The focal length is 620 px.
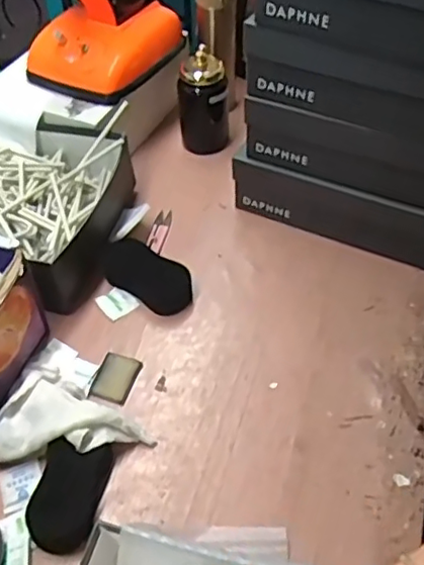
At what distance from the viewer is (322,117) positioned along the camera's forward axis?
0.740 meters

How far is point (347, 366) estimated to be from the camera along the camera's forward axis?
0.741 m

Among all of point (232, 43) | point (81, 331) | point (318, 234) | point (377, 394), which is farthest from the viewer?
point (232, 43)

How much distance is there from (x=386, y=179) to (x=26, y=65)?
1.849ft

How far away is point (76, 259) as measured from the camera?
0.811 m

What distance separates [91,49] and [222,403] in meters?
0.542

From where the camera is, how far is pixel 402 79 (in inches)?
25.57

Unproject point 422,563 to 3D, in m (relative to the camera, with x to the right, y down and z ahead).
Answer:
(0.118, 0.158, 0.353)

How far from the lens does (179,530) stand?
0.617 m

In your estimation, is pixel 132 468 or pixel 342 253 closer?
pixel 132 468

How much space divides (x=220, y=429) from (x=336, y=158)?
35.7 centimetres

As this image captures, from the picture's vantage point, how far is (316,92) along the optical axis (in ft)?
2.355

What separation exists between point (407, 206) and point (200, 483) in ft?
1.357

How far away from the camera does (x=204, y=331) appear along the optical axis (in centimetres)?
77.4

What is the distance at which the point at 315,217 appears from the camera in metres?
0.856

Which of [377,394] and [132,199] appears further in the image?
[132,199]

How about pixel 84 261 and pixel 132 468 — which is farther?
pixel 84 261

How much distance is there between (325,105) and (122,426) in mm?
430

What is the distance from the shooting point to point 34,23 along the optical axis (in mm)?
1244

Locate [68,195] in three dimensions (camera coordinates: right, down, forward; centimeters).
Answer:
(-20.8, -12.6, 89.3)

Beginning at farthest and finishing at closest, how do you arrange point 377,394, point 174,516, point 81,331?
point 81,331
point 377,394
point 174,516

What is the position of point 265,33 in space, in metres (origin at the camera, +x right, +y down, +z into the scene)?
(0.060, -0.278, 0.693)

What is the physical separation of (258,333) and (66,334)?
243mm
